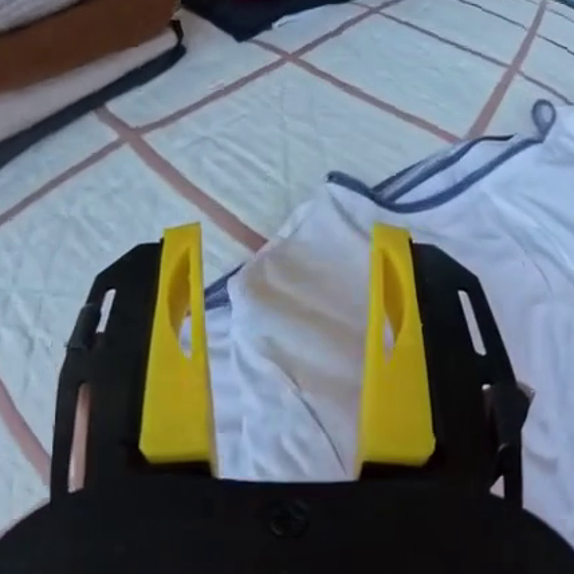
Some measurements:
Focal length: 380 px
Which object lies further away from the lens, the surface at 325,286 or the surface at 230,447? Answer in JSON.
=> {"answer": "surface at 325,286"}
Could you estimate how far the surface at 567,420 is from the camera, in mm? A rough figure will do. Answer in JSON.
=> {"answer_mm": 236}
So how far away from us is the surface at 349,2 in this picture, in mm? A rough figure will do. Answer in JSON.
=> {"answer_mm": 513}
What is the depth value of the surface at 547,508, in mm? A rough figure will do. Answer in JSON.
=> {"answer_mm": 210}
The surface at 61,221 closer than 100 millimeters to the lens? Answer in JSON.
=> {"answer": false}
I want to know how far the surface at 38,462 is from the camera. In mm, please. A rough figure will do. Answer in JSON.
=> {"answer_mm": 216}
